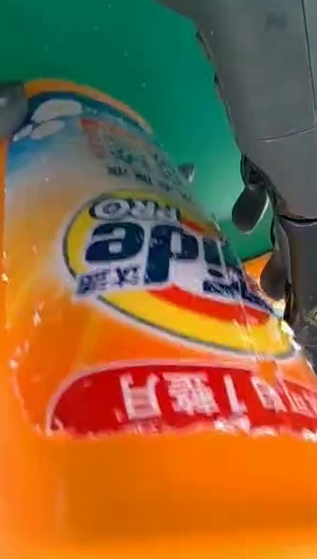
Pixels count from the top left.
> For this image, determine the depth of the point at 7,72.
32.5 centimeters
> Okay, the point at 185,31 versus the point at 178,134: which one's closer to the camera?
the point at 185,31
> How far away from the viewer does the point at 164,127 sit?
38.5 centimeters
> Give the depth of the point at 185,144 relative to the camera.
40.6 centimeters
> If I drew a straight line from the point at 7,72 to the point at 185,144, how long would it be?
15.7 centimeters
